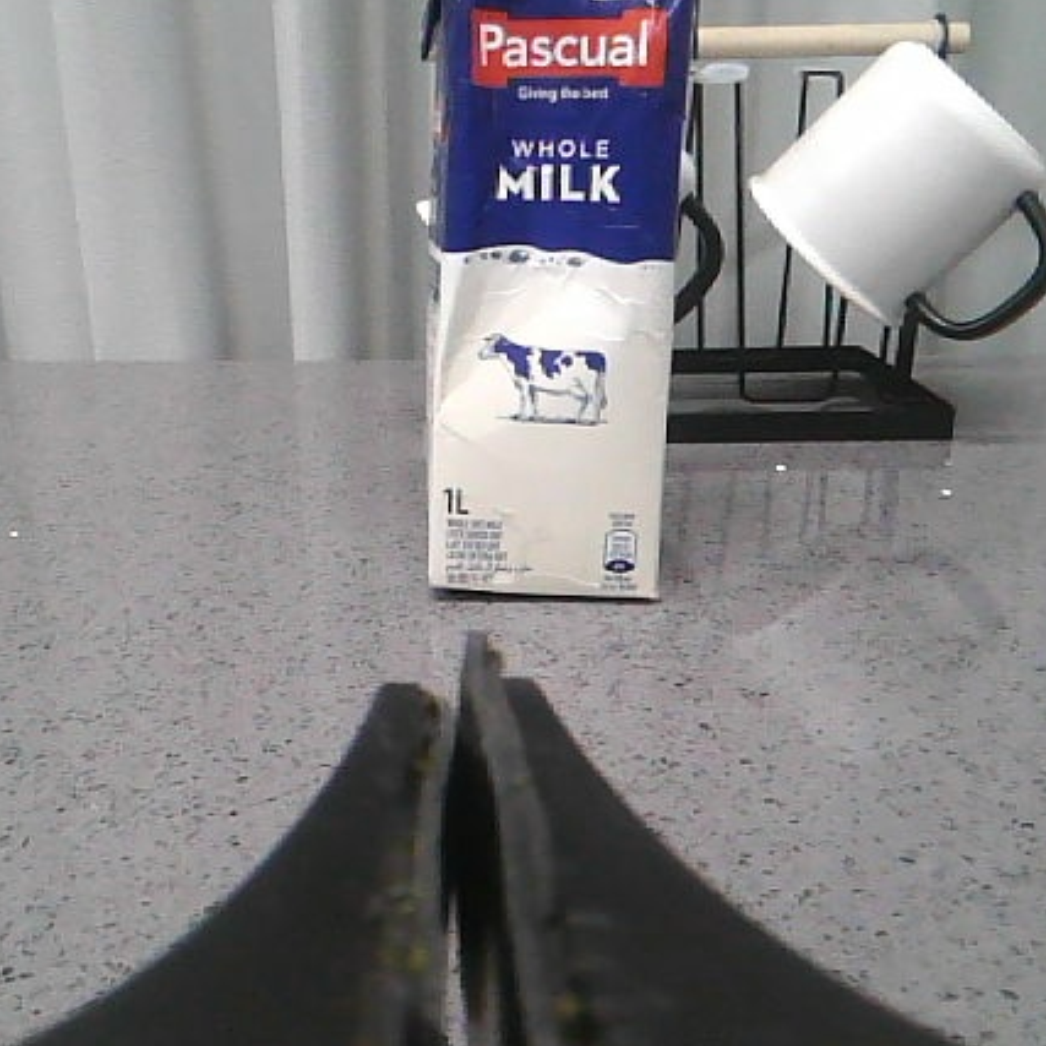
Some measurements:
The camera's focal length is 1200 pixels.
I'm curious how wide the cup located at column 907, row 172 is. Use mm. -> That'd be about 118 mm.
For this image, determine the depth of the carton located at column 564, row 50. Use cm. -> Estimated at 33.7 cm.
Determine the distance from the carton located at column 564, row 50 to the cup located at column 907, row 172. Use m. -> About 0.218 m, straight-line.
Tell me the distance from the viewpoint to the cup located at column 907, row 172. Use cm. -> Roughly 49.2 cm.
